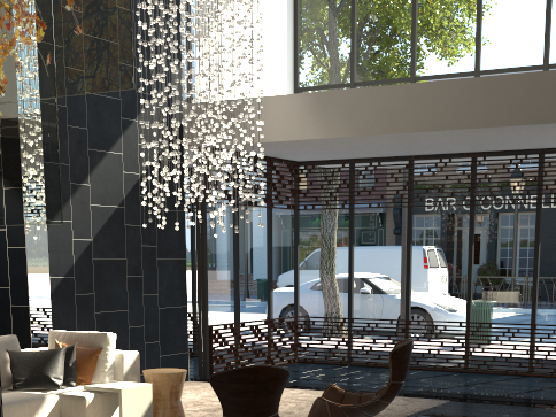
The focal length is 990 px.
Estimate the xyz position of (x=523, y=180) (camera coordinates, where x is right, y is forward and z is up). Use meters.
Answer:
(3.04, 12.71, 0.32)

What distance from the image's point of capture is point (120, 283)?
36.4ft

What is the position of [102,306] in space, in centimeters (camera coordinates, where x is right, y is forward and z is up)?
(-189, 1082, -104)

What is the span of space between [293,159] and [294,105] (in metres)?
2.25

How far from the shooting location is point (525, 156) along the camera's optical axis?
1272cm

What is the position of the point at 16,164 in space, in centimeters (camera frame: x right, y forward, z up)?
(-125, 497, 19)

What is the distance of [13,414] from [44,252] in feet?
9.30

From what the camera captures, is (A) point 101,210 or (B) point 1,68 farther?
(A) point 101,210

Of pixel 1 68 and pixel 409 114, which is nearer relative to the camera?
pixel 1 68

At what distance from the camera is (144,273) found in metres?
11.5

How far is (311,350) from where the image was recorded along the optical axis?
14133 mm

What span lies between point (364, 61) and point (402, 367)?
7.53 meters

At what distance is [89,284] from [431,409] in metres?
3.83

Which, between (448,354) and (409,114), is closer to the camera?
(409,114)

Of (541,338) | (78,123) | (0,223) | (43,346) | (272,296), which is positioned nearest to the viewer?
(0,223)

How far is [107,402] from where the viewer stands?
8.07 m

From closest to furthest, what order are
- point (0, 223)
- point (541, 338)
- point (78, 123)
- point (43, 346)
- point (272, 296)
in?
point (0, 223) → point (43, 346) → point (78, 123) → point (541, 338) → point (272, 296)

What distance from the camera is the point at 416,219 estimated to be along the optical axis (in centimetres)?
1350

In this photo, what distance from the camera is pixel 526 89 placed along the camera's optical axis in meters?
10.5

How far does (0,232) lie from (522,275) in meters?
6.42

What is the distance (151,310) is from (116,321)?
0.62 meters

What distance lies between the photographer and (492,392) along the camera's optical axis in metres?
11.1

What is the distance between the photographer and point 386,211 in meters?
13.7
